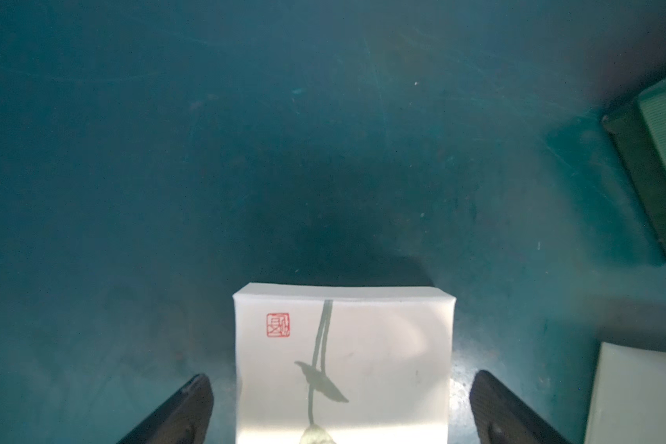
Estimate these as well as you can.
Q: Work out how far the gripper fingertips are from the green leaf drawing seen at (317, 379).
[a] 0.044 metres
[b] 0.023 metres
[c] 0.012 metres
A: c
